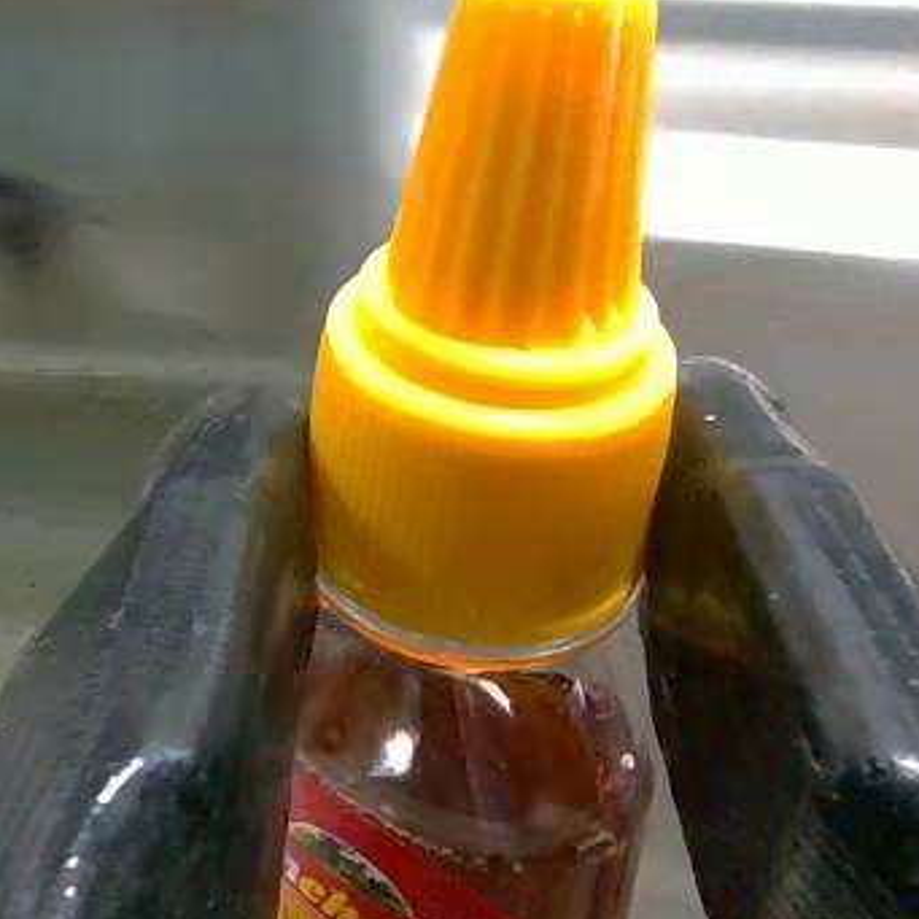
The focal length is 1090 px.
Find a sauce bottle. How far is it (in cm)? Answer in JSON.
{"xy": [491, 410], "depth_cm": 7.2}
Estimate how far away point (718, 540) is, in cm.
7.4
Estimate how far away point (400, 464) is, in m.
0.075
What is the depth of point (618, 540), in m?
0.081
